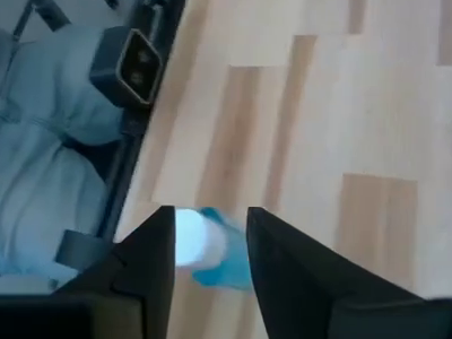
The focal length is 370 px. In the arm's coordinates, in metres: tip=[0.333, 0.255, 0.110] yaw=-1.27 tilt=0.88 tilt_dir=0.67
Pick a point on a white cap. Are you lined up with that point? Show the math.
White cap: pixel (200, 234)
Spot straight below the gripper: (279, 273)
Offset right in the image ≈ -0.015 m
Offset up in the image ≈ 0.005 m
Image right, in the arm's axes = (cos(yaw), sin(yaw)) = (cos(-1.27), sin(-1.27)) = (0.296, -0.955)
Image up, in the arm's axes = (-sin(yaw), cos(yaw)) = (0.955, 0.296)
Move = offset right × image right + offset up × image up = -0.015 × (0.296, -0.955) + 0.005 × (0.955, 0.296) = (0.000, 0.016) m
Goal = tip + move = (0.333, 0.255) + (0.000, 0.016) = (0.333, 0.271) m
Distance to move = √(0.000² + 0.016²) = 0.016 m
Lined up (within 0.02 m)? 0.016 < 0.02, so yes
